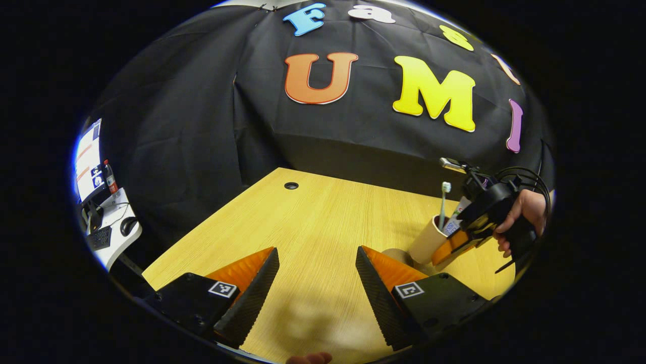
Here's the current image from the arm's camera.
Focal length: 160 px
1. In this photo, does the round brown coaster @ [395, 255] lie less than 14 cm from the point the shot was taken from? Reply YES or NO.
NO.
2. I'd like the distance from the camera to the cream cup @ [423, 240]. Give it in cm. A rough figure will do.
It's about 22 cm away.
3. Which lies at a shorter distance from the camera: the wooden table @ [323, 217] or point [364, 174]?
Looks like the wooden table @ [323, 217].
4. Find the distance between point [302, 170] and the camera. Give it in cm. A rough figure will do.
About 66 cm from the camera.
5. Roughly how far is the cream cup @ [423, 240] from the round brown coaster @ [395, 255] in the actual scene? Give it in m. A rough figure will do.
Best guess: 0.10 m.
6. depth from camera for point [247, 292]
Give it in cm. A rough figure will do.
I'd estimate 7 cm.
